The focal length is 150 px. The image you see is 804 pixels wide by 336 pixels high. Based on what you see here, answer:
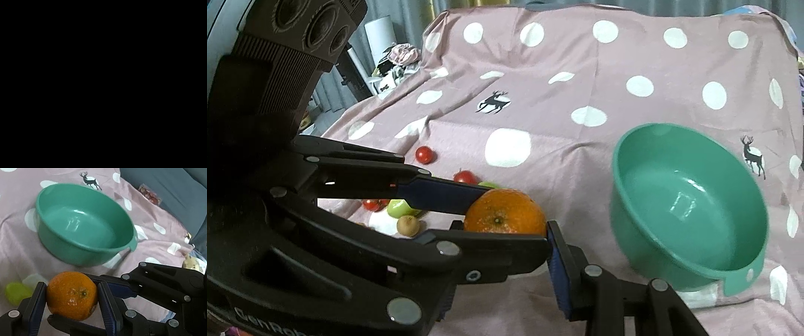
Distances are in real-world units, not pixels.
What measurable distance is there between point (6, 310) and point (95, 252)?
159 mm

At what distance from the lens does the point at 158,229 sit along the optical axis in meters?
0.60

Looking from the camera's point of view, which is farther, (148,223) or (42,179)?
(148,223)

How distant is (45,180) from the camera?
421 millimetres

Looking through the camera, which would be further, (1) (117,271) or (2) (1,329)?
(1) (117,271)

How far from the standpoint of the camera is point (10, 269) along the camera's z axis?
0.20m

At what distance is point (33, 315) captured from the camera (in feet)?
0.23

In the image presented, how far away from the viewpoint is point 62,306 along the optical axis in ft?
0.32

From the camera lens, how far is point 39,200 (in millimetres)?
238

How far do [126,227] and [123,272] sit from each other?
102 millimetres

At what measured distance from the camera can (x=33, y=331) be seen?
6.8 cm

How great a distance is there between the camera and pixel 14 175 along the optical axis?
368mm

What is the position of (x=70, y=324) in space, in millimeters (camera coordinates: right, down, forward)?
(-20, 50, 90)

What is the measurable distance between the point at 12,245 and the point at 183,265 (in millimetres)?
579

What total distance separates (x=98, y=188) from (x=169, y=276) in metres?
0.51

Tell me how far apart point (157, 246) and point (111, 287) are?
1.253 feet

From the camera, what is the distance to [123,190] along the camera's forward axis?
2.147 ft

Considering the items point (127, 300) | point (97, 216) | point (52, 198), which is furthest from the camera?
point (97, 216)

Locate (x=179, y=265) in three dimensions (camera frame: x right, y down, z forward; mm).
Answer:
(282, 51, 494)

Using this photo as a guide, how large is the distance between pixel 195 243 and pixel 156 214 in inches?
12.01

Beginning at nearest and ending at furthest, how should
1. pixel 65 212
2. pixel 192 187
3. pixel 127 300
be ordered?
pixel 127 300 → pixel 65 212 → pixel 192 187

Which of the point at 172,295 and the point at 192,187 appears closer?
the point at 172,295

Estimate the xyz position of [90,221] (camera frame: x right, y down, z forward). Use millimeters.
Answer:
(-33, -78, 370)
